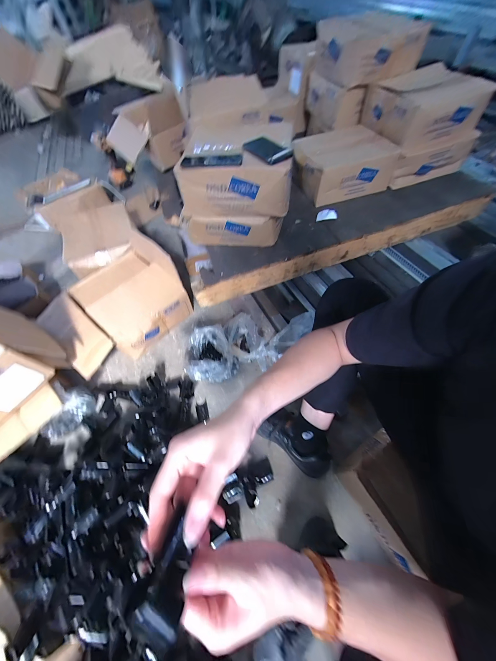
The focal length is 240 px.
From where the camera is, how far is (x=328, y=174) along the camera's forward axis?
0.86 meters

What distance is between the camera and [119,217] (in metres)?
1.05

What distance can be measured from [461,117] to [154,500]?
152.8cm

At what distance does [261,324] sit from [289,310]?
0.390 feet

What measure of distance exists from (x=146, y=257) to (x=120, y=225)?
0.28m

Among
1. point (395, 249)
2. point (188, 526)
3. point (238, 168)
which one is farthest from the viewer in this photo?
point (395, 249)

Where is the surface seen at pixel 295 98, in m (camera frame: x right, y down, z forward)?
(0.257, -1.258, 1.289)

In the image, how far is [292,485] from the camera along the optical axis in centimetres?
61.9

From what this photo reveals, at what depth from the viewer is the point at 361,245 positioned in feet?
2.93

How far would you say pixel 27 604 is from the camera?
406mm

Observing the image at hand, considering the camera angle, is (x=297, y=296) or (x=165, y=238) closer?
(x=297, y=296)

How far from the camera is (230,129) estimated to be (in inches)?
37.74

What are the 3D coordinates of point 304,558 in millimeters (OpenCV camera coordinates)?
(62, 251, 262)

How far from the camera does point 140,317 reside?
2.427 ft

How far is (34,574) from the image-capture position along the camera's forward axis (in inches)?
17.32

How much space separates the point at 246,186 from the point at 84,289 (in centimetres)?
64.1

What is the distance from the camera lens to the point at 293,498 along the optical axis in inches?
23.75

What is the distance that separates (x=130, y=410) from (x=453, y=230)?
60.86 inches

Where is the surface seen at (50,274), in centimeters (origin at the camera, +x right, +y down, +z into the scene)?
(-89.7, -25.5, 108.3)

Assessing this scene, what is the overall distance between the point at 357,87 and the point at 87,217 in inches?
50.98

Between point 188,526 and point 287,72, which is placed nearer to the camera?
point 188,526

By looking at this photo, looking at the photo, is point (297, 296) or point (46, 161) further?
point (46, 161)

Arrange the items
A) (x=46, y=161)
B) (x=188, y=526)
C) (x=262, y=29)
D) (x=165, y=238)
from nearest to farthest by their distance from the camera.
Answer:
(x=188, y=526), (x=165, y=238), (x=262, y=29), (x=46, y=161)
